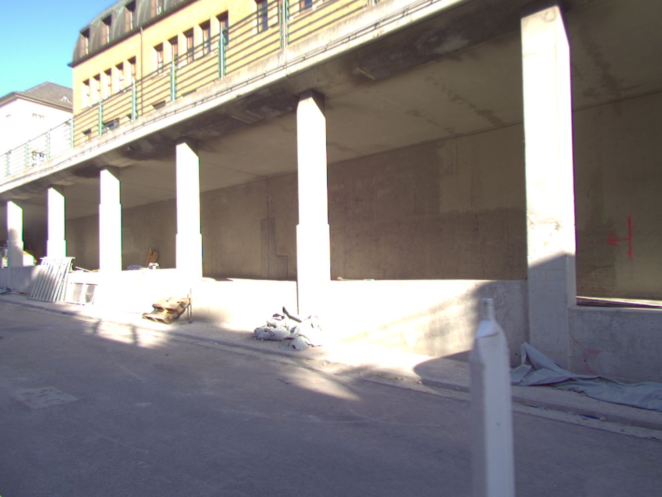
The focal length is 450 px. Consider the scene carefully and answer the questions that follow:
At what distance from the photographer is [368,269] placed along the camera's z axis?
43.1ft

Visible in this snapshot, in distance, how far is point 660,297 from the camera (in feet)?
28.6

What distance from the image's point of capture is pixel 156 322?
10302 mm

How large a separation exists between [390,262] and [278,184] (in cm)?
526

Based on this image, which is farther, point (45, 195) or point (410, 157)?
point (45, 195)

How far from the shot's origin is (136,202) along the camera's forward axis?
20.4 meters

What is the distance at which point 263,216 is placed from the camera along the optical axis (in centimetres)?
1608

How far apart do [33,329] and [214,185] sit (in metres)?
8.47

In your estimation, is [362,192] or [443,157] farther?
[362,192]

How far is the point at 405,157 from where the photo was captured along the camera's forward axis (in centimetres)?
1242

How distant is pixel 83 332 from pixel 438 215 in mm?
8724

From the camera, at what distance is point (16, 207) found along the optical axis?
18705 millimetres

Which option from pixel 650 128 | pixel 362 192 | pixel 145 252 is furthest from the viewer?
pixel 145 252

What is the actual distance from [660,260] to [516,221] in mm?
2828

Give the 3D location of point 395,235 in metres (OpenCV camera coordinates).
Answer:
(1.80, -0.36, 12.58)

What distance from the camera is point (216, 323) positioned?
9995mm

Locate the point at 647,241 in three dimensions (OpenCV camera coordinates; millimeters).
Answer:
(6196, -135, 8873)

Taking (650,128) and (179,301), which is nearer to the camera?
(650,128)

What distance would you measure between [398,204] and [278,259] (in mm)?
4970

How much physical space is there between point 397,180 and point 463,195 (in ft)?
6.55

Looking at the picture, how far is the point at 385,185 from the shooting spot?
505 inches

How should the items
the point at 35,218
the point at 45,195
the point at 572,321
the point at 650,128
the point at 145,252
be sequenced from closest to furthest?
the point at 572,321, the point at 650,128, the point at 45,195, the point at 145,252, the point at 35,218

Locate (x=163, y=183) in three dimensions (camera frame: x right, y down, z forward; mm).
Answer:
(-6168, -2328, 16528)
